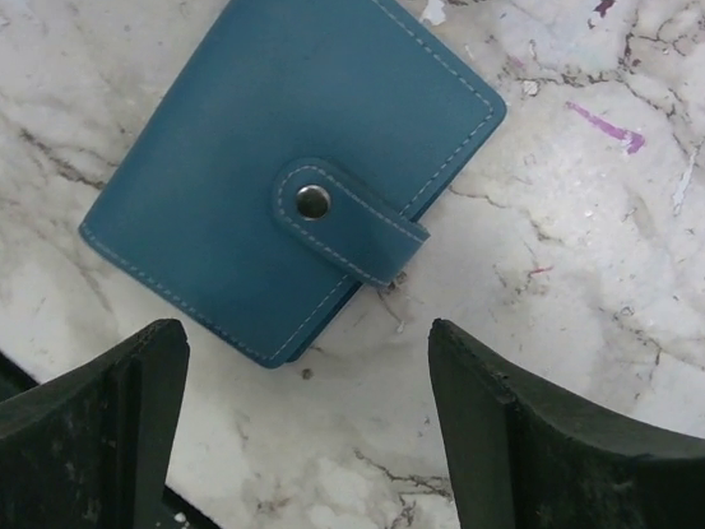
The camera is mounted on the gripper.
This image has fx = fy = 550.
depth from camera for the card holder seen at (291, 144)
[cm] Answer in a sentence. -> Its depth is about 14.8 centimeters.
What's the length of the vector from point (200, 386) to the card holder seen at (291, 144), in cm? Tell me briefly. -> Just about 9.1 centimeters.
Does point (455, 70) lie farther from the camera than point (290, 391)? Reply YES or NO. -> NO
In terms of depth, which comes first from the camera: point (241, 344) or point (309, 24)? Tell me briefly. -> Point (309, 24), I think.
